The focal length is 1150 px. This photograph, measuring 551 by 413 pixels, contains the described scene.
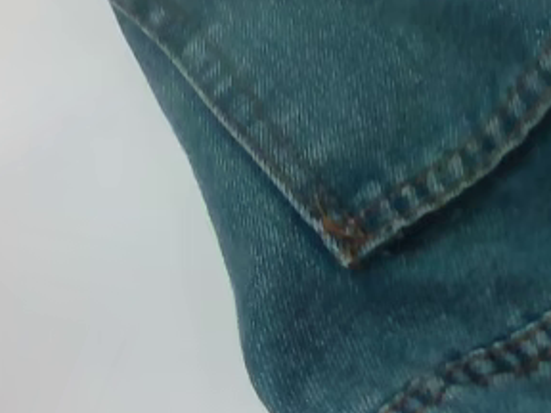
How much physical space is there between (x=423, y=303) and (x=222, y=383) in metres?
0.054

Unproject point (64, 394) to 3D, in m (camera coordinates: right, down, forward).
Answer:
(-0.049, 0.044, 0.280)

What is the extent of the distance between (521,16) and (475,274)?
0.194ft

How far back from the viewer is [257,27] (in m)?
0.276

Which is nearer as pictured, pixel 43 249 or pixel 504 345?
pixel 504 345

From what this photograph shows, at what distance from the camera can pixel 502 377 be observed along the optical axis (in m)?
0.225

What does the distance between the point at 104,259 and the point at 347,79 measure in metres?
0.077

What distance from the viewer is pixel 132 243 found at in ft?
0.945

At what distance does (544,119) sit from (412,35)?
0.038 m

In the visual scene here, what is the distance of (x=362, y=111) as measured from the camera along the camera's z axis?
10.10 inches

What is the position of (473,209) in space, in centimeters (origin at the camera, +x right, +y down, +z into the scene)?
(4.1, 0.1, 24.0)

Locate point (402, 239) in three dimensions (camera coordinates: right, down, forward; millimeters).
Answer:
(27, 7, 243)

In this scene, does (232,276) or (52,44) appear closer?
(232,276)

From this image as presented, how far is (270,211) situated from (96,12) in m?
0.095

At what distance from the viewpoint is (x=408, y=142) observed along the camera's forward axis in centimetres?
25.0

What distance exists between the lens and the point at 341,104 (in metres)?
0.259

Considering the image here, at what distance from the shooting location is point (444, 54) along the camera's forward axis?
0.833ft

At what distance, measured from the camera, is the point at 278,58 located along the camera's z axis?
0.270m

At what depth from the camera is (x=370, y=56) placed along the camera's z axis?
26.1 cm

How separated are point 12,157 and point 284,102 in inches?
3.37
